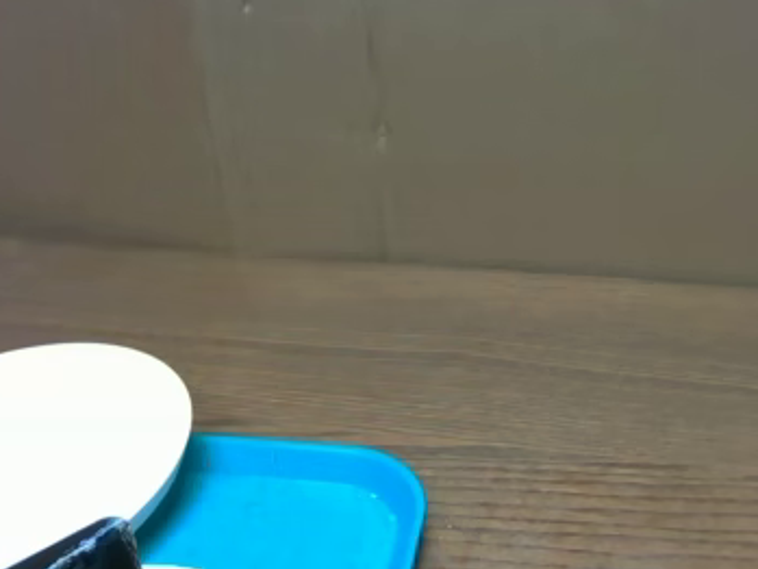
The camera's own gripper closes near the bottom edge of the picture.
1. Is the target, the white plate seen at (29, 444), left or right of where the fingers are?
Left.
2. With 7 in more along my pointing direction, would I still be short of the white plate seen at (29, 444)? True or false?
true
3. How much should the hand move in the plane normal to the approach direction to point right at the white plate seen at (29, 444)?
Left 9.6 in, down 6.2 in.
